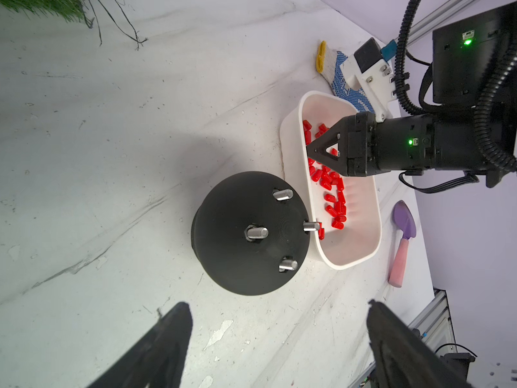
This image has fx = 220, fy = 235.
### How far is it from the fingertips to the bare protruding screw located at x=285, y=194 in mm?
Around 107 mm

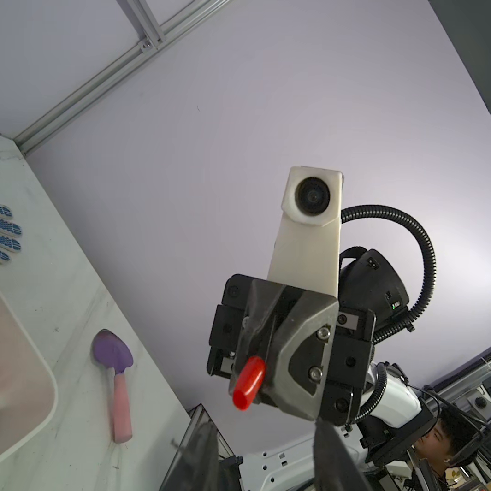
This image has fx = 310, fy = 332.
### How far is it from the fingertips to the red cap in mm?
Around 22 mm

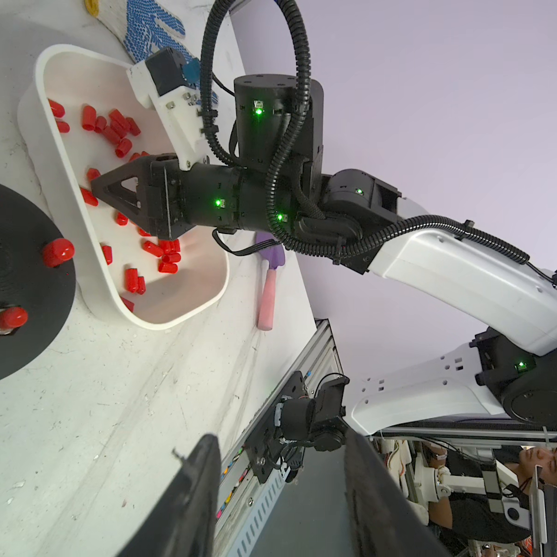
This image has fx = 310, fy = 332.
### How far is it from the fingertips to the white tray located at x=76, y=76 in mm?
Around 366 mm

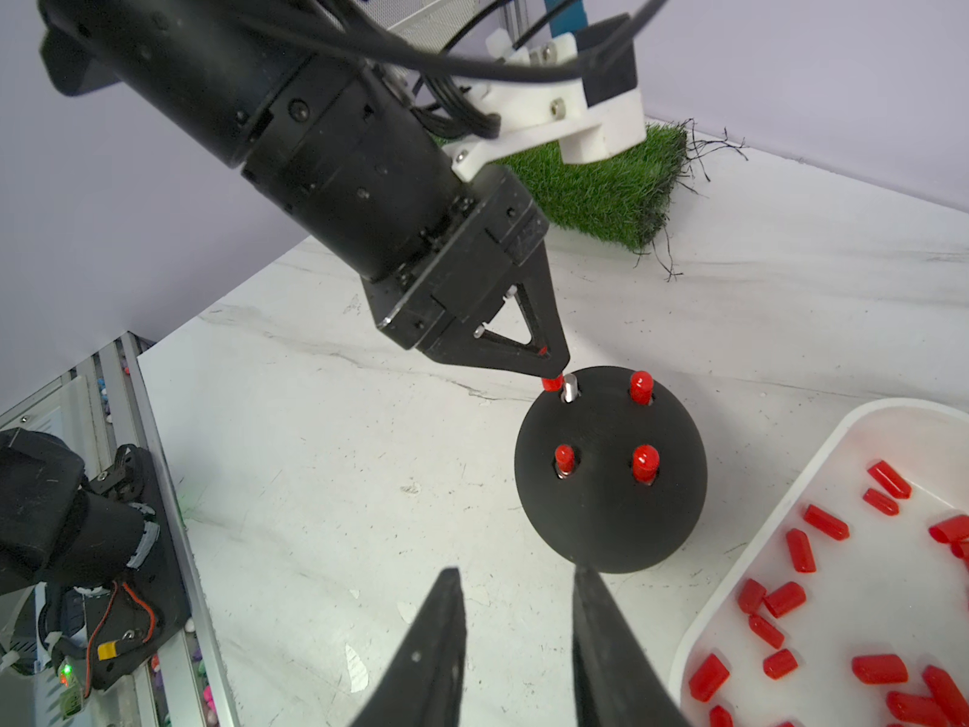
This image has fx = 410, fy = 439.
### How far is it from the fingertips to the white tray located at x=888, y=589 in mm?
Around 286 mm

